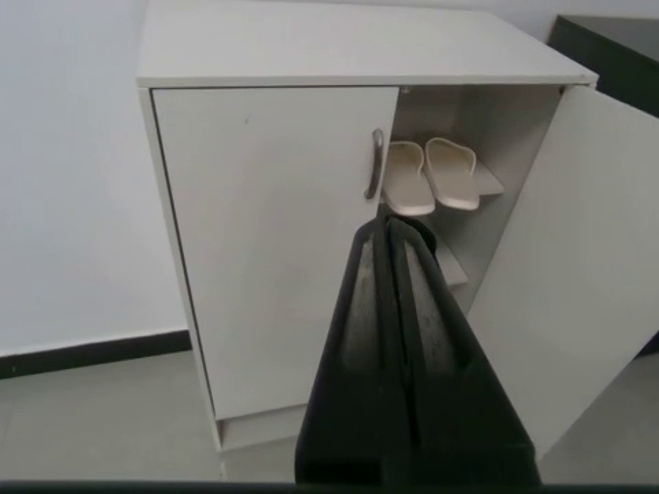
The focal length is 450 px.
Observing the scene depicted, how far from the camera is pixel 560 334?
2.111ft

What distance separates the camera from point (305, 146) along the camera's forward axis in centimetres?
45.7

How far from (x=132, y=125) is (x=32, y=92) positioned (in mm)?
127

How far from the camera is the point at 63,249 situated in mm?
791

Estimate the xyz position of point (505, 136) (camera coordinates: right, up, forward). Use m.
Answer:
(0.266, 0.166, 0.665)

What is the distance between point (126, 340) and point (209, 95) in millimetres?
726

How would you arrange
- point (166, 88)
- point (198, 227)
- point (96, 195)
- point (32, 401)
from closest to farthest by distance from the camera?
point (166, 88)
point (198, 227)
point (96, 195)
point (32, 401)

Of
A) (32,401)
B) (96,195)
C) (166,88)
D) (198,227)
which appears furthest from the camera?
(32,401)

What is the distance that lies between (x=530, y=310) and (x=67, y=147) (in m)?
0.741

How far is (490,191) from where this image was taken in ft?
2.199

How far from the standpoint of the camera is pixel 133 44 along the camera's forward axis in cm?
60.3

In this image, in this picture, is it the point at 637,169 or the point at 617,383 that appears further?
the point at 617,383

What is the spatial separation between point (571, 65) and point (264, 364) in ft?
1.896

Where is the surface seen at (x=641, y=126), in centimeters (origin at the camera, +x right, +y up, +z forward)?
(33.8, 13.0, 46.8)

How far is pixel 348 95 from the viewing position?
435mm

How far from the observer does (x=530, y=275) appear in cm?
66.6

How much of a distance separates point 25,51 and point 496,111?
2.146 ft

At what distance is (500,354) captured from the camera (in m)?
0.765

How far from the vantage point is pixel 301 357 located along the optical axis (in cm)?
70.6

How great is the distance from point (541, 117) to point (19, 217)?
2.624 ft

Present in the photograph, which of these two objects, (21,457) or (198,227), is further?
(21,457)

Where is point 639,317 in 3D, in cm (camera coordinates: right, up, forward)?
(38.1, -8.7, 53.0)
